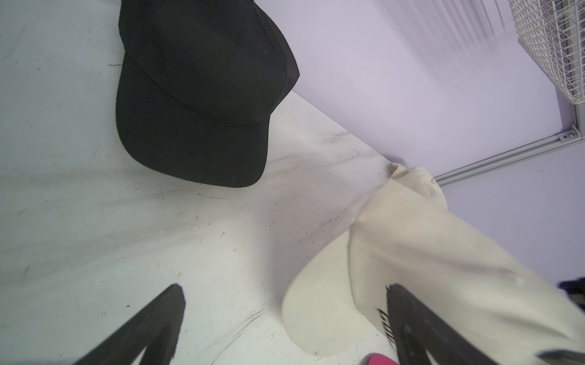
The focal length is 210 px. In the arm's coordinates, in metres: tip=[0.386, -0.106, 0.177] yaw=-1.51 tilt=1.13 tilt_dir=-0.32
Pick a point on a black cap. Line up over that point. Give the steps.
Black cap: pixel (210, 71)
Where the gripper would land: (190, 302)
Gap right in the picture: about -0.049 m, ignoring height (the point only appears right of the landing spot because of the viewpoint)
Gap up in the picture: about 0.196 m
Picture right, in the arm's axes = (cos(yaw), sin(yaw)) = (cos(-1.51), sin(-1.51)) = (0.061, -0.998)
Picture up, in the arm's axes = (-sin(yaw), cos(yaw)) = (0.998, 0.061)
Move = gap right * picture right + gap up * picture up = -0.049 * (0.061, -0.998) + 0.196 * (0.998, 0.061) = (0.193, 0.061) m
Target = tip + move = (0.386, -0.106) + (0.193, 0.061) = (0.579, -0.045) m
Length of the move = sqrt(0.193^2 + 0.061^2) = 0.202 m
Lined up already (within 0.02 m)? 0.202 >= 0.02, so no
